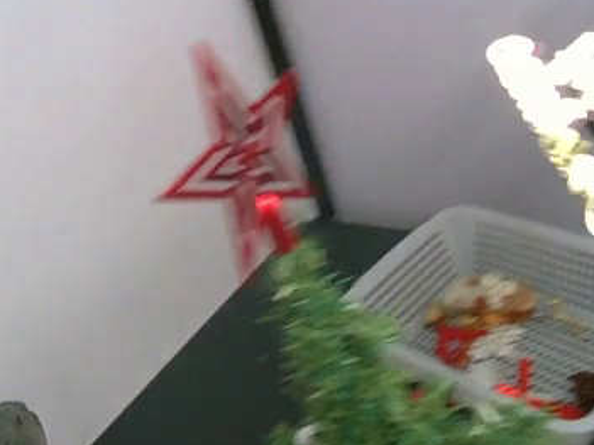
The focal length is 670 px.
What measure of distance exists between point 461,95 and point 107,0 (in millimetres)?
495

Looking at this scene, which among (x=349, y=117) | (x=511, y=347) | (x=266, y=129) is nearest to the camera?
(x=266, y=129)

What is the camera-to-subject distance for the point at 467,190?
3.438 feet

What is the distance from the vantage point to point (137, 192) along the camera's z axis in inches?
36.32

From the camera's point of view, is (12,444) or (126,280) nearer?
(12,444)

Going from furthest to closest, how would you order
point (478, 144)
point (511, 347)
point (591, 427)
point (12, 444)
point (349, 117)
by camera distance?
point (349, 117)
point (478, 144)
point (511, 347)
point (591, 427)
point (12, 444)

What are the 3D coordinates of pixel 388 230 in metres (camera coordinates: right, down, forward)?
(0.153, 0.014, 1.105)

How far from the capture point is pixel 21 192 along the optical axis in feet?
2.596

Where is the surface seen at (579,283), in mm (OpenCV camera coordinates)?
(352, 76, 803)

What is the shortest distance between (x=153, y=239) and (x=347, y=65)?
1.304ft

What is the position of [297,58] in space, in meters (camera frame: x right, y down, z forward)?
(0.001, -0.268, 1.088)

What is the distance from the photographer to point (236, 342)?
98.8cm

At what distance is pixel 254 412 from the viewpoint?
0.863 metres

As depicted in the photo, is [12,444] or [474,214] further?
[474,214]

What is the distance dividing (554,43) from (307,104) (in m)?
0.439

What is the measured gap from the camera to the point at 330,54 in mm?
1045

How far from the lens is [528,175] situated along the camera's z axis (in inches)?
37.99

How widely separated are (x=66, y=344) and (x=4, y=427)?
0.824 metres

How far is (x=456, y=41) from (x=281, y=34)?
0.974ft

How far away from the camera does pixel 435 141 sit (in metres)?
1.027

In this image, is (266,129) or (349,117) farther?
(349,117)

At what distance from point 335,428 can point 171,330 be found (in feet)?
2.332

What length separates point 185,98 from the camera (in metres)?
0.968
